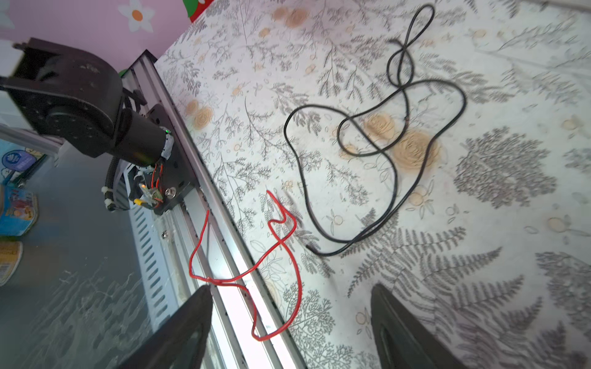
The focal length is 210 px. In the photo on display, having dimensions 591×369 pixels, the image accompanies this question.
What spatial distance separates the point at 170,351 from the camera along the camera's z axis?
6.4cm

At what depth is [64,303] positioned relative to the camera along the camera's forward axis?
0.976ft

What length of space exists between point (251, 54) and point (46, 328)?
0.479 metres

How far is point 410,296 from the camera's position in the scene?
6.04 inches

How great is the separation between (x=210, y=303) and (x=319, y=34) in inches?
12.28

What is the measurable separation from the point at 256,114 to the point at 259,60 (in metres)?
0.095

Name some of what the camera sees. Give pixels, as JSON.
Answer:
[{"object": "loose red cable", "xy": [281, 243]}, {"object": "loose black cable", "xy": [396, 182]}]

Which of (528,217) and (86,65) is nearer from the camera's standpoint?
(528,217)

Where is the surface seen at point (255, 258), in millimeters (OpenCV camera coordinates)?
(-37, 75, 211)

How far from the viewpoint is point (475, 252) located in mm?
148

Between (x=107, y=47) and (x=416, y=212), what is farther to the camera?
(x=107, y=47)

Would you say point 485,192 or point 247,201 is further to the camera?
point 247,201

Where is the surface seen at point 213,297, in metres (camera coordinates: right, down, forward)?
(-0.081, 0.115, 0.216)

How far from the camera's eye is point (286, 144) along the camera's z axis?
9.57 inches

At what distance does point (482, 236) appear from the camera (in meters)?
0.149

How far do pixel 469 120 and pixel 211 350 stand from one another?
0.995 ft

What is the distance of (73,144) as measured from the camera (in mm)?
222

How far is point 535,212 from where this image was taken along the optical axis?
142 millimetres
